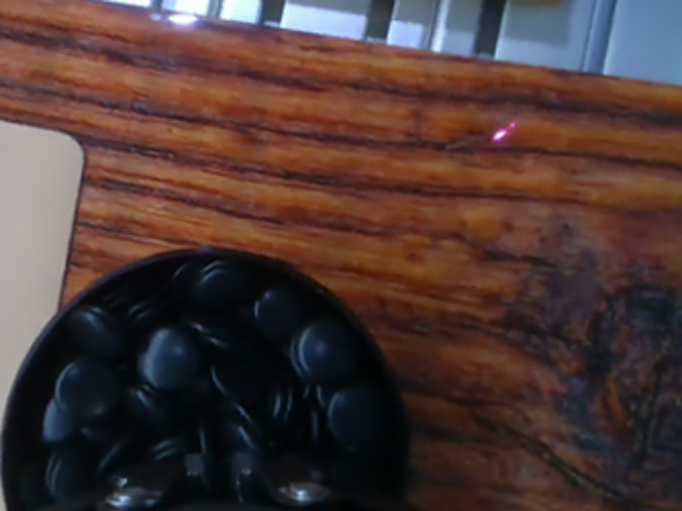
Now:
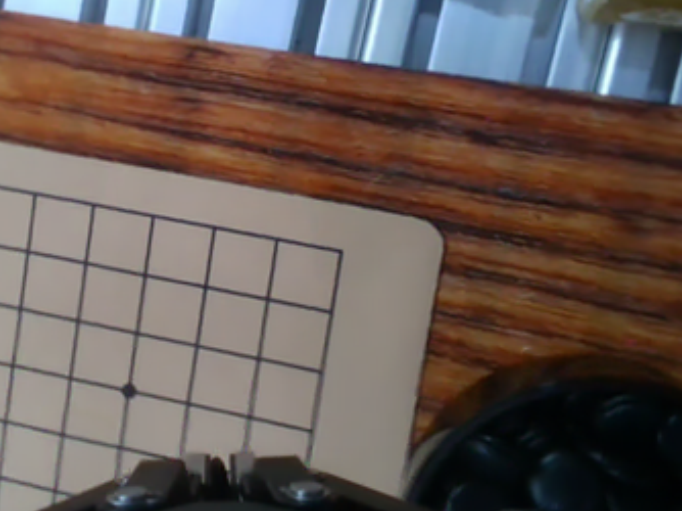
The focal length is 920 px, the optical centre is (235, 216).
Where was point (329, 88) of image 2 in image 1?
out of view
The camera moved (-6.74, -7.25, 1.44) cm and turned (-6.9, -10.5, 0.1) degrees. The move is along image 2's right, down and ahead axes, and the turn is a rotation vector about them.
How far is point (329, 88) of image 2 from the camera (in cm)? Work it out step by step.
In image 1: out of view, so can't triangulate
Estimated depth ≈ 32.8 cm
